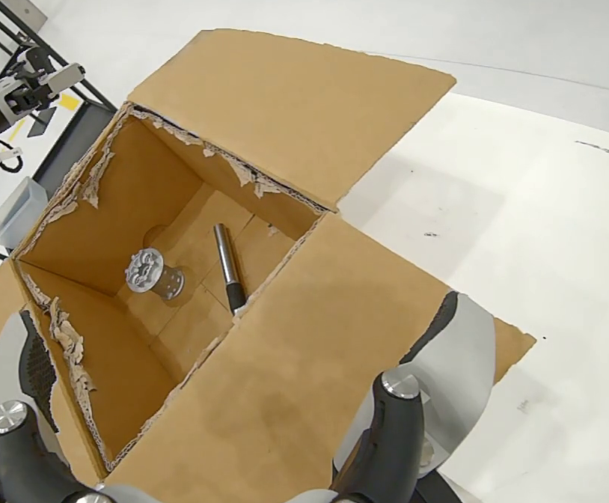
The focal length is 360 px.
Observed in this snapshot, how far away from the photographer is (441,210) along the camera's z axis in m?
0.373

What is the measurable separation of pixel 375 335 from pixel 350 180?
0.305 ft

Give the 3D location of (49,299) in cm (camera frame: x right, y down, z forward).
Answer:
(-26.3, 4.9, 32.6)

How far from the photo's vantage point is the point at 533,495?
0.259 metres

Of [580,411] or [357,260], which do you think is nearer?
[357,260]

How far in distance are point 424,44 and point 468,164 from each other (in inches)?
47.09

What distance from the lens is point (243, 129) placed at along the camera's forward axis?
28.7cm

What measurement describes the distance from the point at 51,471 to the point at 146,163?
41.8cm

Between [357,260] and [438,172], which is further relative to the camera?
[438,172]

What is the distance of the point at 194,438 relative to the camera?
203mm

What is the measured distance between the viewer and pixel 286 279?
220mm

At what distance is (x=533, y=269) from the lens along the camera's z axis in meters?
0.322

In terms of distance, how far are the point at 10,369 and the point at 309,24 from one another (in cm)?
190.4

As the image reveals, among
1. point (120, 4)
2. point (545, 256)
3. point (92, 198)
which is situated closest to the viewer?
point (545, 256)

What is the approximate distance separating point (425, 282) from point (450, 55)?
135.0 cm

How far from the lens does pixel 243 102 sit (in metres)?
0.302

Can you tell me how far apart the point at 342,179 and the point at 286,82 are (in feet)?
0.379

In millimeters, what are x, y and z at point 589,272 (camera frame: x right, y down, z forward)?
(218, 17, 307)

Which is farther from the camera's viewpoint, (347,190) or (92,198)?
(92,198)

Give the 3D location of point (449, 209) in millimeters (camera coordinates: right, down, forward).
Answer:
(133, -37, 371)

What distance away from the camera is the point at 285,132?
268mm

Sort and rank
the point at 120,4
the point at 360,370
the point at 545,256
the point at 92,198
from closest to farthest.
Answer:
1. the point at 360,370
2. the point at 545,256
3. the point at 92,198
4. the point at 120,4

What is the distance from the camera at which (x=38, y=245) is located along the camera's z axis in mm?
368
